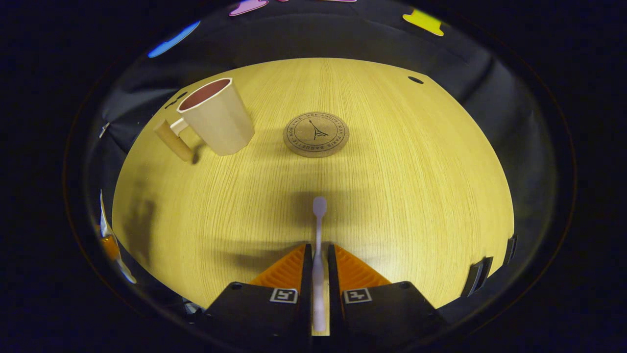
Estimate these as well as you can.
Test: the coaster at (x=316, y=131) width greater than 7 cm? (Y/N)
Y.
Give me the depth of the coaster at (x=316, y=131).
21.9 cm.
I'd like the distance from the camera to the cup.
13.0 cm.
